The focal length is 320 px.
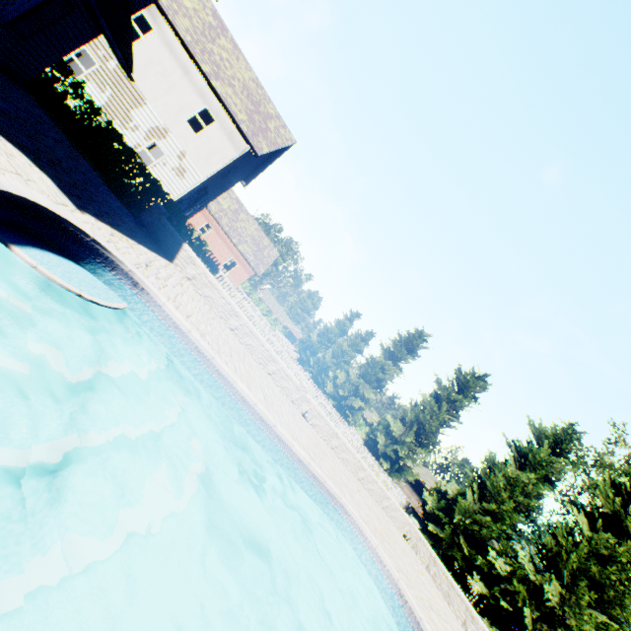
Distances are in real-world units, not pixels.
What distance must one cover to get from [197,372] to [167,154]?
1589 cm

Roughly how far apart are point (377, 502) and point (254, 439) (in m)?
11.4

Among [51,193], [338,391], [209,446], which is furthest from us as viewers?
[338,391]

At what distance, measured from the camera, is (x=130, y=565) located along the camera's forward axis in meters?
5.10

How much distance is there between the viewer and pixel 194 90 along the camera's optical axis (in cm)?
1781

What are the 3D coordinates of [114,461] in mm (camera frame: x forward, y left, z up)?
(5934, 3773, -2754)

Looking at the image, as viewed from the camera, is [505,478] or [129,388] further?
[505,478]

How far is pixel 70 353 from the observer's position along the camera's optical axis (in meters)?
5.29

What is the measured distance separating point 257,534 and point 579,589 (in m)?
14.5

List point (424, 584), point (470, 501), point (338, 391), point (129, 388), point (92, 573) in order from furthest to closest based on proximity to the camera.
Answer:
point (338, 391)
point (470, 501)
point (424, 584)
point (129, 388)
point (92, 573)

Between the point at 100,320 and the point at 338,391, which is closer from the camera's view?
the point at 100,320

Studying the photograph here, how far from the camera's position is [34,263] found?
4766mm

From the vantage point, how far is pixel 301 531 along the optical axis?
9430 mm

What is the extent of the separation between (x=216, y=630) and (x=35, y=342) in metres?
5.89

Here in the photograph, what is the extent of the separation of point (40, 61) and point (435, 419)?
26734 mm

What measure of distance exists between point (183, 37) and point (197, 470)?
21418mm

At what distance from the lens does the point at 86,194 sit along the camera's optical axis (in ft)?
24.7

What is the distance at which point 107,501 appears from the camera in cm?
523

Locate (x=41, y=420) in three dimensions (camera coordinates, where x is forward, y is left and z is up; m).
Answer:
(4.55, 3.95, -1.51)

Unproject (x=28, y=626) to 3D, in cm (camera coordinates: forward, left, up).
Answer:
(353, 321, -348)

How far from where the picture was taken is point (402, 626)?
8.20m

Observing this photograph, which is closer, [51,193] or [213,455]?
[51,193]

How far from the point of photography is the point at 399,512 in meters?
17.1
